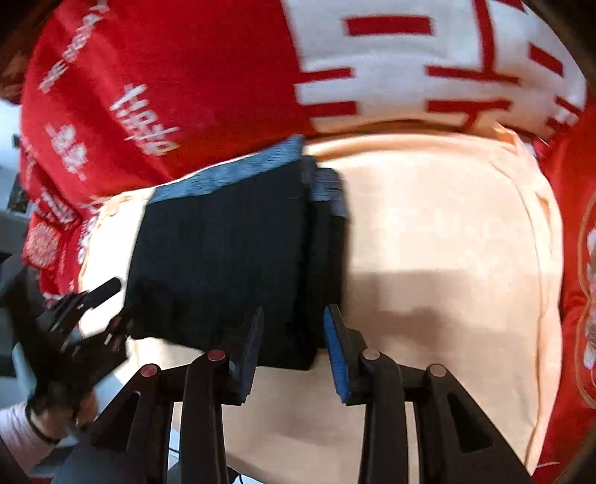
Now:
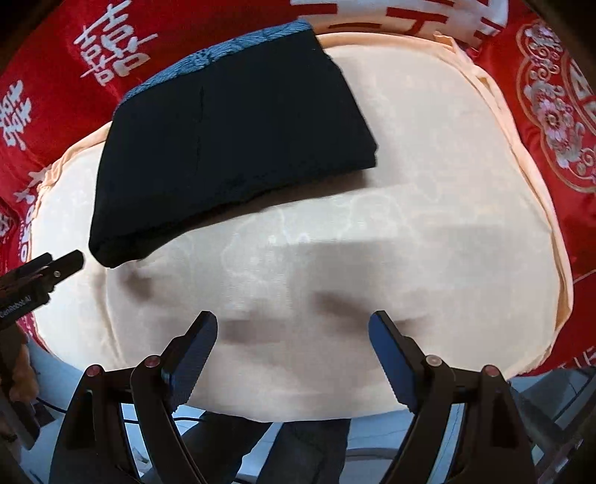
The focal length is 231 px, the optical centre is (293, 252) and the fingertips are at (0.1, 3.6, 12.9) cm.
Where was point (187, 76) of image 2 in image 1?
[195, 197]
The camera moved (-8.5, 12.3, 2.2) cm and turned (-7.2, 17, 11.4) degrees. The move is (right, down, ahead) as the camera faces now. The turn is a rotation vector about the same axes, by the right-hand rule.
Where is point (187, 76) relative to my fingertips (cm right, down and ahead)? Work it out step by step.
In image 1: (195, 197)
Lens distortion: too large to triangulate
Estimated depth ≈ 16.1 cm
Right of the camera ≈ -10.7 cm
Down from the camera ≈ -17.7 cm
Offset = (right, down, depth) - fingertips = (-10.7, -17.7, 16.1) - (0.1, 3.6, 12.9) = (-10.8, -21.3, 3.2) cm
Between the fingers? no
